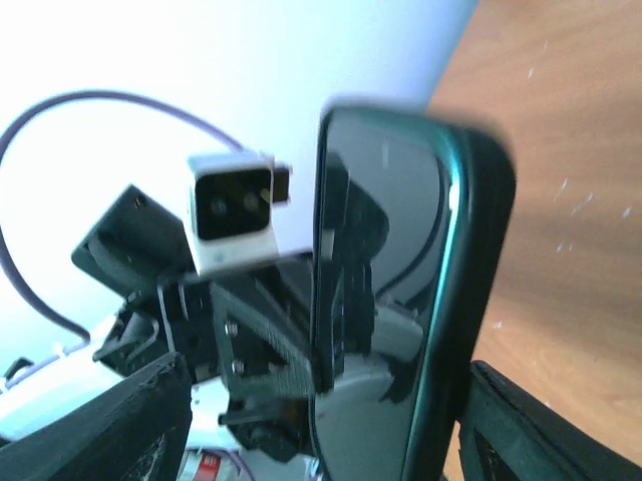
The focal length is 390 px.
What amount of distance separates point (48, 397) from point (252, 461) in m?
0.410

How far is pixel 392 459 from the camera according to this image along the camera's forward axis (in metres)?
0.107

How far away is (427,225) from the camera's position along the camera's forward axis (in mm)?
79

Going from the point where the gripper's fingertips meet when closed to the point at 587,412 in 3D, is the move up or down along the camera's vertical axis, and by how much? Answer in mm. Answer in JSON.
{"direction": "down", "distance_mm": 81}

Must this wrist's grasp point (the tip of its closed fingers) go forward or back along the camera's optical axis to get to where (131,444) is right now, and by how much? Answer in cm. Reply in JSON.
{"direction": "back", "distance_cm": 2.8}

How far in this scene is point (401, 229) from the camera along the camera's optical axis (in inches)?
3.50

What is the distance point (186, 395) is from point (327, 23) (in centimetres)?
71.0

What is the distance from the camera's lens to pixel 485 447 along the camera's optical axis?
8.0 cm

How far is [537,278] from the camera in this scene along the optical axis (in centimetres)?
33.1

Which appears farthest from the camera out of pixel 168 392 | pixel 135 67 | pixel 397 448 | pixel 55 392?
pixel 135 67

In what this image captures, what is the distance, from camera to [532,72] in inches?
17.82

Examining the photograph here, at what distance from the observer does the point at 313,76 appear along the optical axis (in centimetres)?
68.0

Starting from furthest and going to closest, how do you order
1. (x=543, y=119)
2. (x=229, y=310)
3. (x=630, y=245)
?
(x=543, y=119), (x=630, y=245), (x=229, y=310)

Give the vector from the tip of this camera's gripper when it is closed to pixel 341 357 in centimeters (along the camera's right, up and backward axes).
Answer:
(0.6, -0.8, -4.0)

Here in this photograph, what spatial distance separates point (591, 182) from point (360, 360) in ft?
1.001

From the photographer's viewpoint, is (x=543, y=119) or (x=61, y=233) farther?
(x=61, y=233)

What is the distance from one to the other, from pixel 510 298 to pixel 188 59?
57.7 centimetres

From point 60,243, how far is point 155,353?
1.429ft

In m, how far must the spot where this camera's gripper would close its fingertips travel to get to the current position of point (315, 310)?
0.056

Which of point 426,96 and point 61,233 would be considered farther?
point 426,96

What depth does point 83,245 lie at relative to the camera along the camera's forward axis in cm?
27.4

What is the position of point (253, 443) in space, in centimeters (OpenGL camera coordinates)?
(-6.7, -20.5, -39.0)

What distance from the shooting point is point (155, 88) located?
2.020 feet

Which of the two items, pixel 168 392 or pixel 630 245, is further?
pixel 630 245

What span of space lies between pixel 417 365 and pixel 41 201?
2.277 feet

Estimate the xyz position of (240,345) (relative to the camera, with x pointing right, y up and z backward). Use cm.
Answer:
(-4.1, -5.4, -19.9)

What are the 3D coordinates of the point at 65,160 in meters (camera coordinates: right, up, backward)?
(-0.394, 0.120, -0.601)
